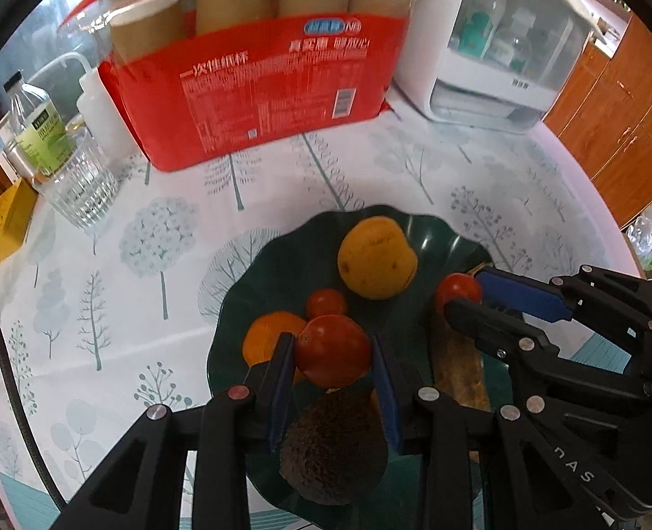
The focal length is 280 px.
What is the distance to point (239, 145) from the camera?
0.26m

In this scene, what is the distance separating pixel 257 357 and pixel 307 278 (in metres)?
0.07

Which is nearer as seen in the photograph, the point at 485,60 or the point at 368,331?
the point at 368,331

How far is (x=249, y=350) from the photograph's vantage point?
154 mm

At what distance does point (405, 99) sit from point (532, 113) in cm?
21.5

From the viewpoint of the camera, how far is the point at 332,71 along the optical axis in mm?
214

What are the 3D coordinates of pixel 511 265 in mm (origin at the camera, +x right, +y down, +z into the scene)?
(186, -1, 233)

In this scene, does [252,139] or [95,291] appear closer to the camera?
[95,291]

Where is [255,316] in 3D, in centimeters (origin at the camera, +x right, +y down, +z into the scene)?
(-4.8, 3.4, 18.0)

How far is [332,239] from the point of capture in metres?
0.21

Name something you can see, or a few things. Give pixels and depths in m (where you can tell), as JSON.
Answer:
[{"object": "large red tomato", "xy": [333, 349], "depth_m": 0.111}, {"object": "small red tomato", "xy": [327, 302], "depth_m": 0.178}, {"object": "dark green plate", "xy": [263, 282], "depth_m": 0.188}, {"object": "white cabinet appliance", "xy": [506, 53]}, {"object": "glass tumbler", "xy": [82, 183]}, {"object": "yellow-orange fruit", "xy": [377, 258], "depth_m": 0.166}]

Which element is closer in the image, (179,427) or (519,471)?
(519,471)

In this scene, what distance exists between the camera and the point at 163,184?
0.25 meters

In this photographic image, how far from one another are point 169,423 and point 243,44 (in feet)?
0.77

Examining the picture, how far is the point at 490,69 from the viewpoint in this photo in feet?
0.71

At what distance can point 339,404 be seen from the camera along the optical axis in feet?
0.43

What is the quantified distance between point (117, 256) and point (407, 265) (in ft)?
0.84

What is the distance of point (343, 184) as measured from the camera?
257mm
